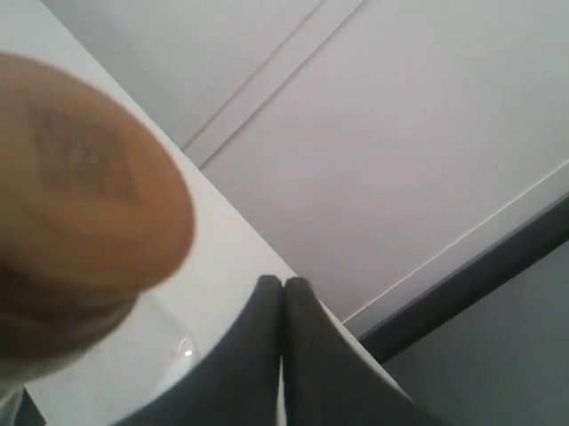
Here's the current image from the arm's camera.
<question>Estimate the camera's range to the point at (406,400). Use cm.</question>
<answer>6.5 cm</answer>
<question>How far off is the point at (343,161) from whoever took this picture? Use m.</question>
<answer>1.058 m</answer>
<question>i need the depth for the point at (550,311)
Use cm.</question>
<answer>87.8 cm</answer>
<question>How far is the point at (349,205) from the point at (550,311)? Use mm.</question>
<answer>468 mm</answer>
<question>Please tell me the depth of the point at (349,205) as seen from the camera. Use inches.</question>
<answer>42.6 in</answer>
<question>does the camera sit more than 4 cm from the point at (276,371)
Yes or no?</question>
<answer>yes</answer>
